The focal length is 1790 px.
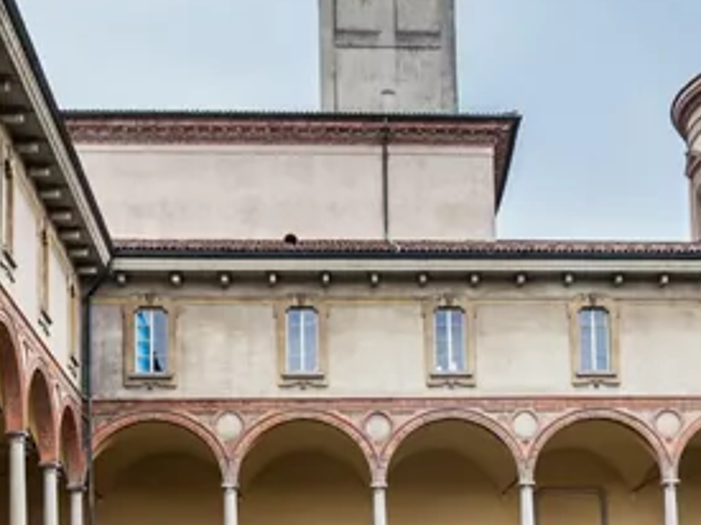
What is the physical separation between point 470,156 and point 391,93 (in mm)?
5183

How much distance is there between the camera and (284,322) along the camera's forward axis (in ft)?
113

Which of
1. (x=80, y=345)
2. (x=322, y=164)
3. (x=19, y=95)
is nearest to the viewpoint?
(x=19, y=95)

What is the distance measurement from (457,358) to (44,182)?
10.4 metres

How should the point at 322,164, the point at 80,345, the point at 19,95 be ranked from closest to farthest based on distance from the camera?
1. the point at 19,95
2. the point at 80,345
3. the point at 322,164

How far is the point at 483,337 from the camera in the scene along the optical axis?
34.7 m

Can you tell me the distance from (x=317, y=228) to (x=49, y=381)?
11.4 metres

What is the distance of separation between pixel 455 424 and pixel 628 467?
4.42m

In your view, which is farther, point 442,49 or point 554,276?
point 442,49

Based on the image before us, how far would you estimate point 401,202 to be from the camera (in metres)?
39.5

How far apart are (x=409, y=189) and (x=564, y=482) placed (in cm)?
730

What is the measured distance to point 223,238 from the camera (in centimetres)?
3894

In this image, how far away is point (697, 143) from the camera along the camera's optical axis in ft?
172

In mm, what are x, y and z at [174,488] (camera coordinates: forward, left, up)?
(37442, 3678, -4726)

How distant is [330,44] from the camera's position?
44.7 metres

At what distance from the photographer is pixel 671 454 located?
34.6m

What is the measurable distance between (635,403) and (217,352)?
820cm

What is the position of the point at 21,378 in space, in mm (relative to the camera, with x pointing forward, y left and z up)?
(25774, 4690, -1666)

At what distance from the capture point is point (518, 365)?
34.6m

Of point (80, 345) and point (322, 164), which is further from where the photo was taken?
point (322, 164)

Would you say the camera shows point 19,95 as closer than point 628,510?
Yes

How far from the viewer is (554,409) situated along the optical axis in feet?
113

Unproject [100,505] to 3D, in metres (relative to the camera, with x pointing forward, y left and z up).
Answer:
(37.19, 5.18, -5.06)
